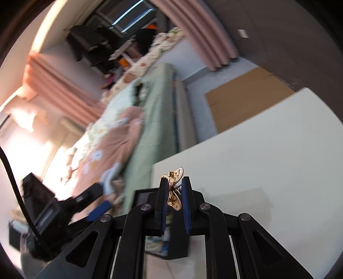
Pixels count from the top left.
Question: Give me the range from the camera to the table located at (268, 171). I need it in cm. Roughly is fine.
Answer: Roughly 16cm.

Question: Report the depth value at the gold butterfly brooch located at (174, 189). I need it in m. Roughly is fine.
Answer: Roughly 0.12m.

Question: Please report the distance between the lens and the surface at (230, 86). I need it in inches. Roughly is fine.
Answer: Roughly 40in.

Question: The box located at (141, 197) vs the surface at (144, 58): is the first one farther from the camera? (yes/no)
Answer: No.

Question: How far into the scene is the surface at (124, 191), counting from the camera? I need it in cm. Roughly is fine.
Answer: Roughly 38cm.

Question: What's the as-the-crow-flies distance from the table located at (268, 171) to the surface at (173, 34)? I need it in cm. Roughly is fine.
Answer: Roughly 158cm.

